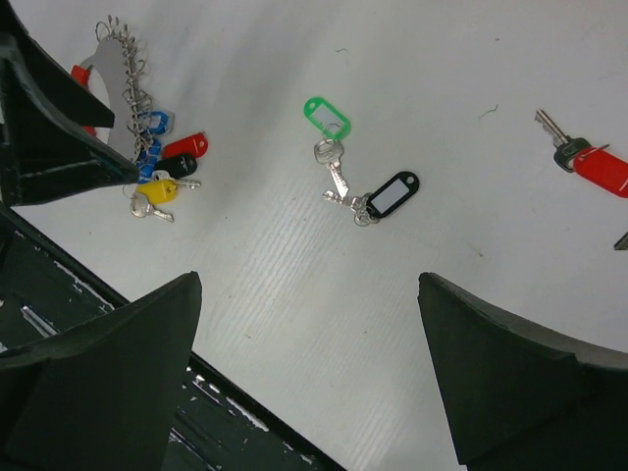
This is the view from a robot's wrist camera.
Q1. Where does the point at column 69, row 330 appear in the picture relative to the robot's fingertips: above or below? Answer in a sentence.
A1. The point at column 69, row 330 appears below the robot's fingertips in the picture.

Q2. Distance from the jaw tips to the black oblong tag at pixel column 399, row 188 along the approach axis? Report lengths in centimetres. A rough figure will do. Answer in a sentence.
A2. The black oblong tag at pixel column 399, row 188 lies ahead of the gripper tips, along the gripper axis, by 14 centimetres.

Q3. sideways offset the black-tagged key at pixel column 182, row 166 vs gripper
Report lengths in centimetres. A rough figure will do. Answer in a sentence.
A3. With respect to the gripper tips, the lateral displacement of the black-tagged key at pixel column 182, row 166 is 12 centimetres left.

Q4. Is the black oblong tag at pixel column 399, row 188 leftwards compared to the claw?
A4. nope

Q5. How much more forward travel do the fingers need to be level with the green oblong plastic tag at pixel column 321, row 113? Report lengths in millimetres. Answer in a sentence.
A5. The forward distance from the fingertips along the gripper's axis to the green oblong plastic tag at pixel column 321, row 113 is 214 millimetres.

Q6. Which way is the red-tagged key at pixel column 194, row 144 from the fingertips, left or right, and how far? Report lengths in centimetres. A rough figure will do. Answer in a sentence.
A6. The lateral move that lines the hand up with the red-tagged key at pixel column 194, row 144 is 11 centimetres left.

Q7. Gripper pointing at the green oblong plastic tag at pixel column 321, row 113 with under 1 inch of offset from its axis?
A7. nope

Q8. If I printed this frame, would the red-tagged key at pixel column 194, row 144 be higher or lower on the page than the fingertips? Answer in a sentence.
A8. The red-tagged key at pixel column 194, row 144 is higher in the frame.

